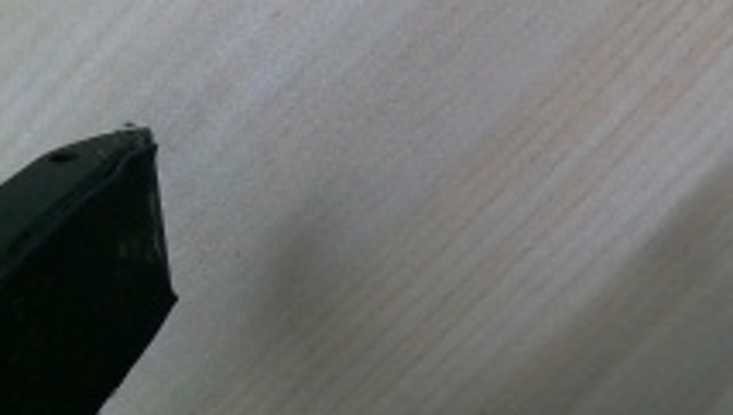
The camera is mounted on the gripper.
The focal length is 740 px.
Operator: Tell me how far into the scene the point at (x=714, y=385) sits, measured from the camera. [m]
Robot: 0.108 meters
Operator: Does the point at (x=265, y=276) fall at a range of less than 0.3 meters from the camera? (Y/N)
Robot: Y
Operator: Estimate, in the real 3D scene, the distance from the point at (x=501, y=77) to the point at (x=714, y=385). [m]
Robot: 0.057 meters
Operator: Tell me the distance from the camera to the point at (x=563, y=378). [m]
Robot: 0.111 meters
